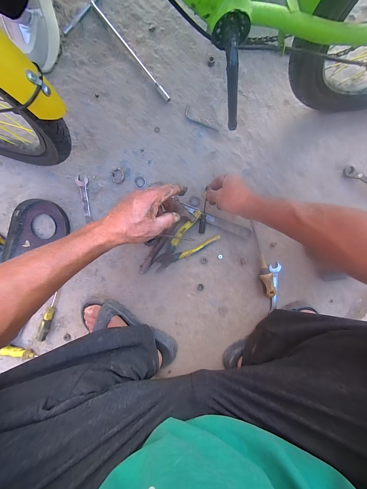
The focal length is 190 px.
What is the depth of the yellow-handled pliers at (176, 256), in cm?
51.2
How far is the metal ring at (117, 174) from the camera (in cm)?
50.0
